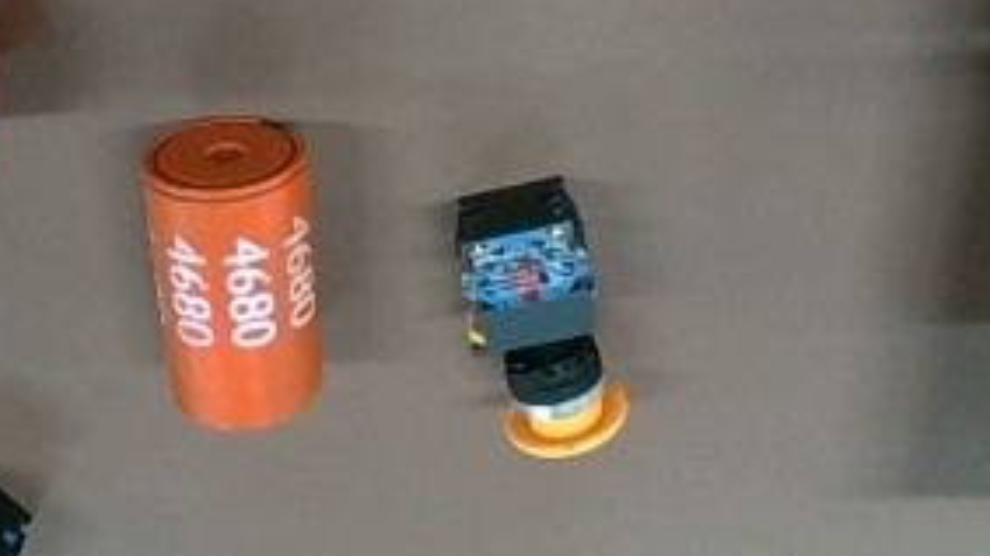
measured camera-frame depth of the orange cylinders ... 0.366 m
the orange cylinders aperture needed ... 0.044 m
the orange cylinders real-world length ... 0.089 m
